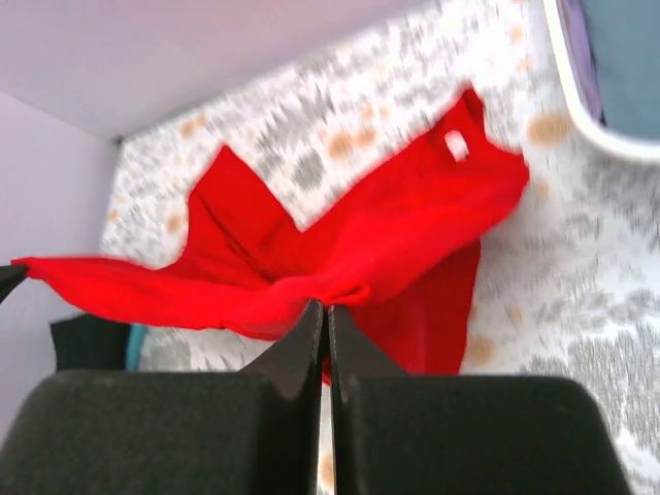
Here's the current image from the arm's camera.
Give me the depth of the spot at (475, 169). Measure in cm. 42.8 cm
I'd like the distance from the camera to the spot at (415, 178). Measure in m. 0.471 m
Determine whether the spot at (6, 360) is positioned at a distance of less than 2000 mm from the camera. yep
